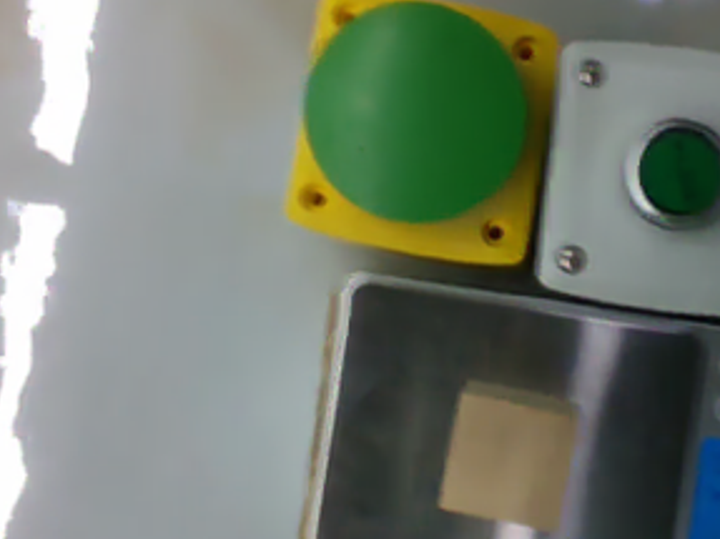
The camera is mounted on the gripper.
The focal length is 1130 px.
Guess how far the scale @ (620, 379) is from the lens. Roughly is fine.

It's roughly 0.30 m from the lens.

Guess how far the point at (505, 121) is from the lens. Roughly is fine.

It's roughly 0.30 m from the lens.

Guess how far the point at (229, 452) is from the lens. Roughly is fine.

It's roughly 0.39 m from the lens.

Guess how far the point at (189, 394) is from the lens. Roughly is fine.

It's roughly 0.39 m from the lens.

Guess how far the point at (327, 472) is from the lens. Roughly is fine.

It's roughly 0.32 m from the lens.

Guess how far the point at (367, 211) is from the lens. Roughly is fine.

It's roughly 0.30 m from the lens.

